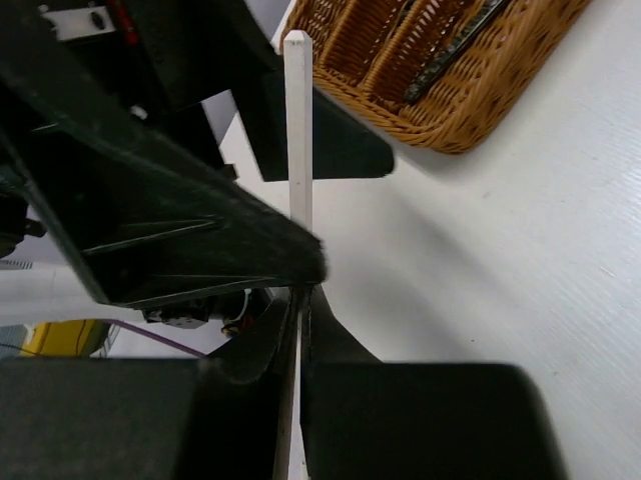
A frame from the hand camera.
Which lies at a shorter distance from the camera: the point at (36, 278) or the point at (277, 101)?
A: the point at (36, 278) B: the point at (277, 101)

B

How far is it from the point at (531, 196) over to the point at (247, 265)?
A: 184 millimeters B: 259 millimeters

B

quick q: the point at (531, 196) under 170 millimeters from the cam?
A: No B: Yes

A

what depth is the point at (247, 265) at
A: 83 millimeters B: 125 millimeters C: 189 millimeters D: 55 millimeters

B

Q: distance between the point at (101, 299) and the point at (566, 351)?
A: 200 millimeters B: 140 millimeters C: 285 millimeters

C

What's farther from the viewpoint: the point at (612, 396) or the point at (101, 299)?
A: the point at (612, 396) B: the point at (101, 299)

A

From the point at (36, 278), how far is the point at (612, 396)?
A: 497 millimeters B: 849 millimeters C: 1449 millimeters D: 2473 millimeters

A

